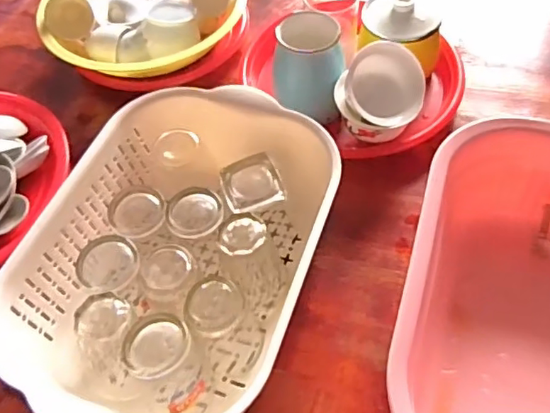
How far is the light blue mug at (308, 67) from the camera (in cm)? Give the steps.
Edge pixels: (315, 10), (307, 116)
Physical size: about 11.2 cm
Apparent size = sqrt((315 - 307)^2 + (116 - 10)^2) = 106 px
Focal length: about 560 px
Distance = focal length * physical size / apparent size = 560 * 11.2 / 106 = 59.2 cm
